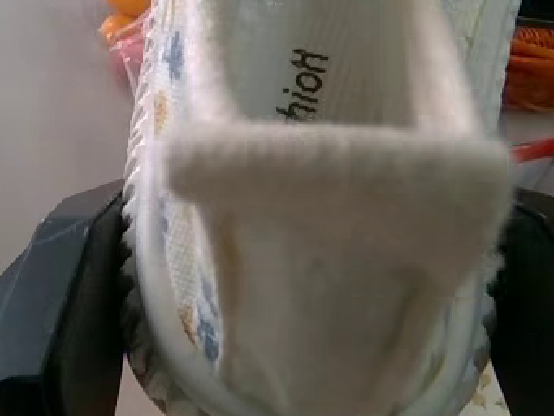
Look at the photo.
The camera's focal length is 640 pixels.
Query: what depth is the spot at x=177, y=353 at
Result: 0.072 metres.
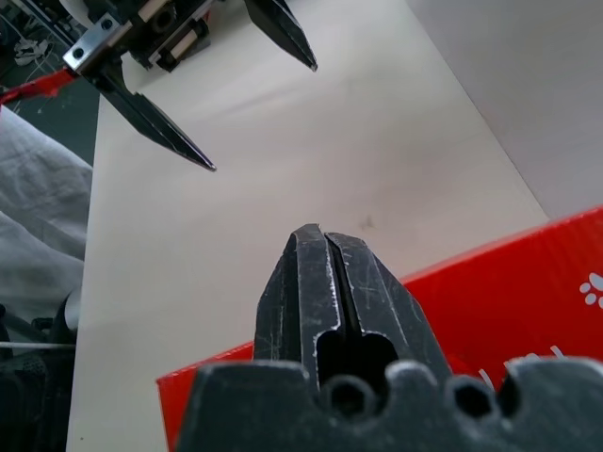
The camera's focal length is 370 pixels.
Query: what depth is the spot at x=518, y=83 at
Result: 0.279 metres.
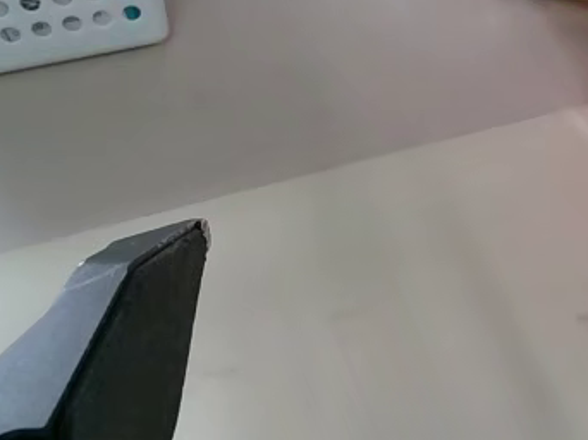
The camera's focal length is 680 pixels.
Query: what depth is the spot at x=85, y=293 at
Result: 0.078 metres.
